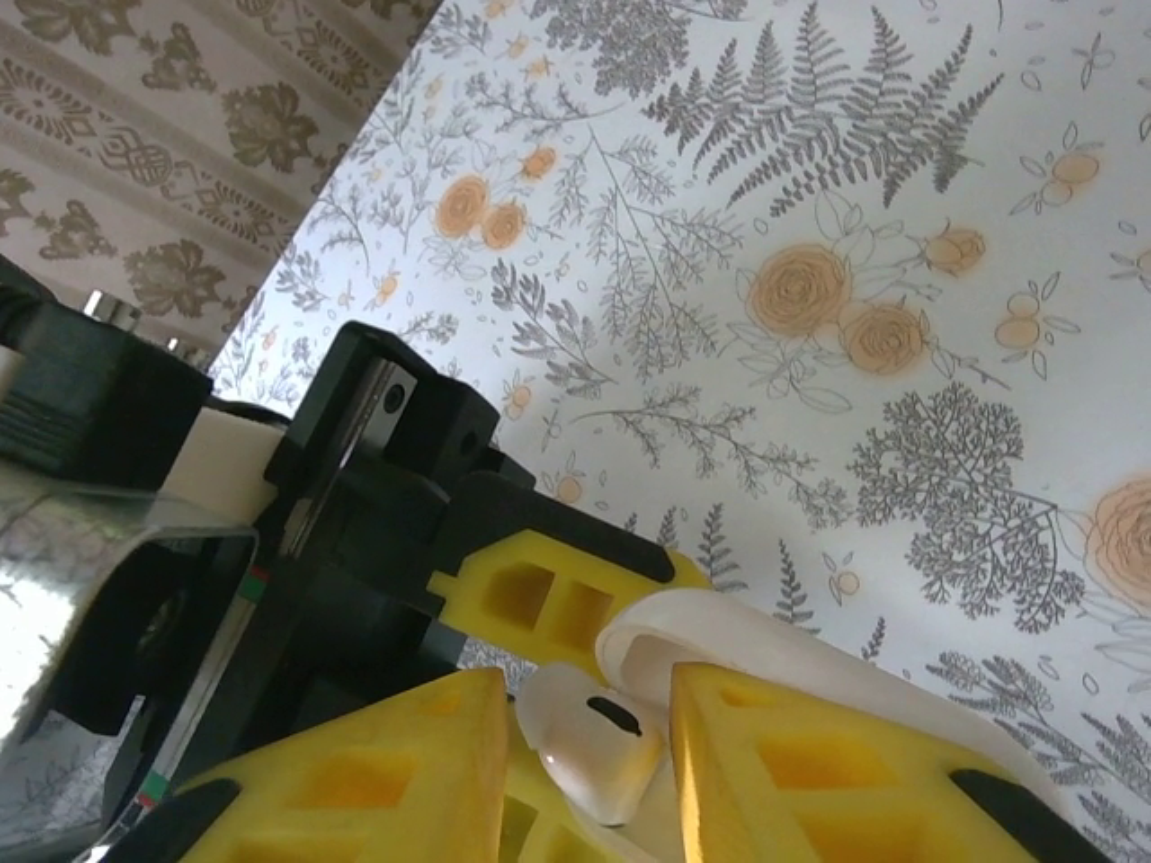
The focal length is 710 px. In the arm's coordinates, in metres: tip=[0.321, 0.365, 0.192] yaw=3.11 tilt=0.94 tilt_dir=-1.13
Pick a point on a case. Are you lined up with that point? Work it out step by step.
Case: pixel (792, 648)
Spot straight below the gripper: (621, 697)
Offset right in the image ~ 0.026 m
Offset up in the image ~ 0.006 m
Image right, in the arm's axes = (cos(yaw), sin(yaw)) = (cos(3.11), sin(3.11)) = (-1.000, 0.032)
Image up, in the arm's axes = (-sin(yaw), cos(yaw)) = (-0.032, -1.000)
Move = offset right * image right + offset up * image up = 0.026 * (-1.000, 0.032) + 0.006 * (-0.032, -1.000) = (-0.026, -0.005) m
Target = tip + move = (0.321, 0.365) + (-0.026, -0.005) = (0.295, 0.360) m
Distance to move = sqrt((-0.026)**2 + (-0.005)**2) = 0.026 m
Lined up (within 0.02 m)? 0.026 >= 0.02, so no
